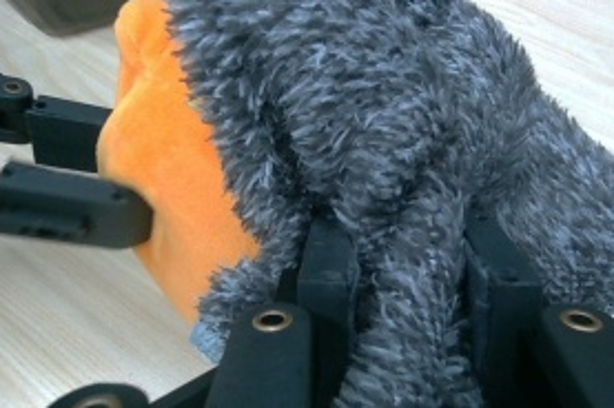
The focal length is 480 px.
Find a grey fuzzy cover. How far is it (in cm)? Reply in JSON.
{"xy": [384, 116], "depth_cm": 8.7}
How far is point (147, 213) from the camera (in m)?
0.132
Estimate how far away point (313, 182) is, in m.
0.091
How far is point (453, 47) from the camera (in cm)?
9.9
